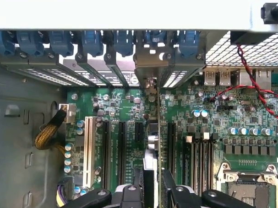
Work out how far the spot at (24, 92) is from the upright capacitors at (81, 125).
Options: 0.08 metres | 0.04 metres | 0.15 metres | 0.27 metres
0.08 metres
I want to know how far the upright capacitors at (81, 125) is from the camera.
Options: 0.23 metres | 0.33 metres
0.23 metres
Tell me the distance from the viewpoint to the motherboard at (120, 102).
Options: 0.13 metres | 0.23 metres
0.23 metres
